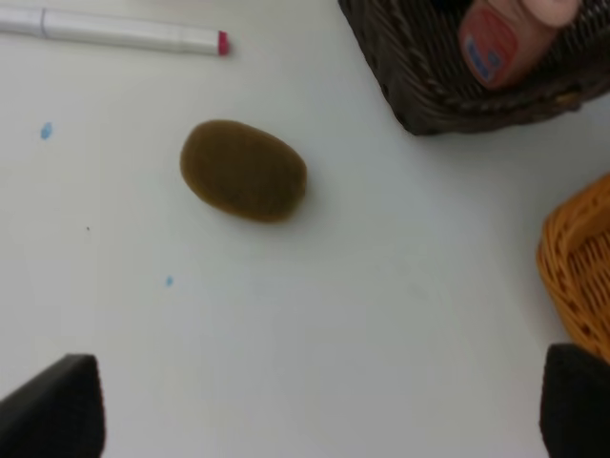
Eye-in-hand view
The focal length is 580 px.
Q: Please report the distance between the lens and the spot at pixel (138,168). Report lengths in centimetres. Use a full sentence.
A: From the lens, the spot at pixel (138,168) is about 37.0 cm away.
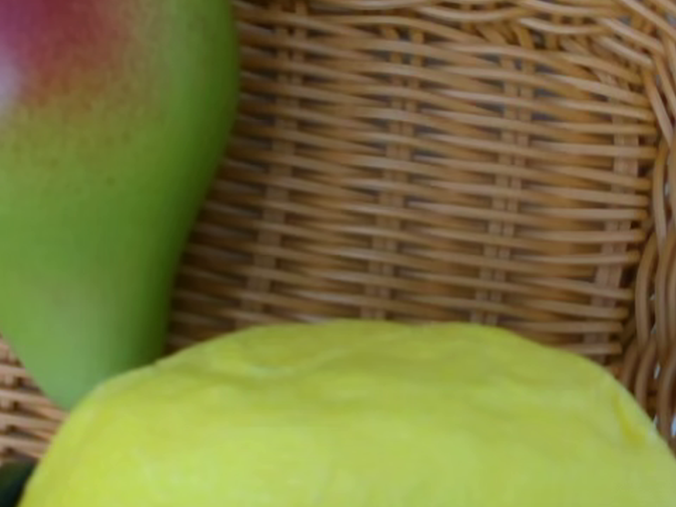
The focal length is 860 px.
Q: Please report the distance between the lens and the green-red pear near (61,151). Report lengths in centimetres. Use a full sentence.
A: From the lens, the green-red pear near (61,151) is about 13.7 cm away.
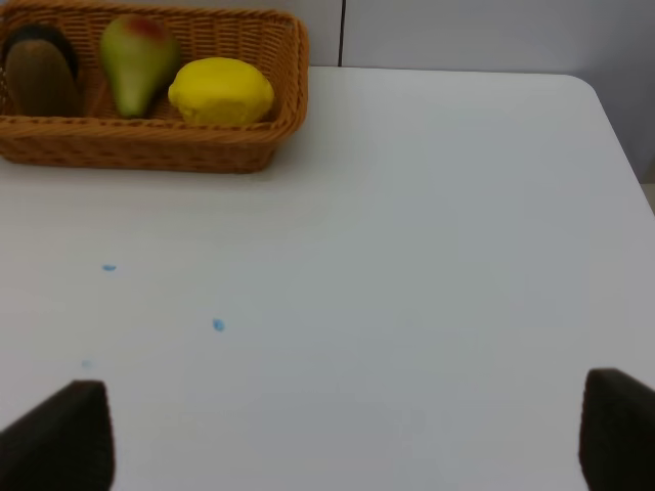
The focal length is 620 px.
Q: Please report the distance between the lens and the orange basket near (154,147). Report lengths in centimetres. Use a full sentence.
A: From the lens, the orange basket near (154,147) is about 51.0 cm away.
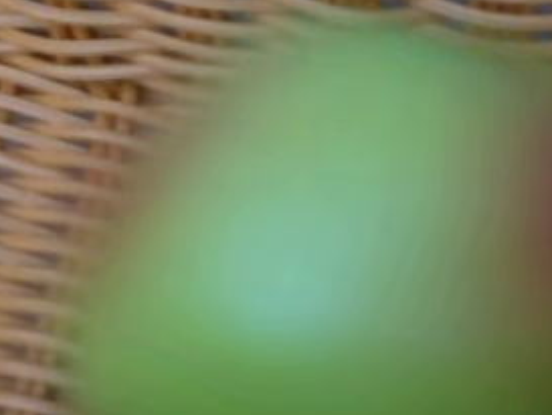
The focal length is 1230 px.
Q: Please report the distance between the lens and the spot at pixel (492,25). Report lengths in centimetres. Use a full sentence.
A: From the lens, the spot at pixel (492,25) is about 19.6 cm away.
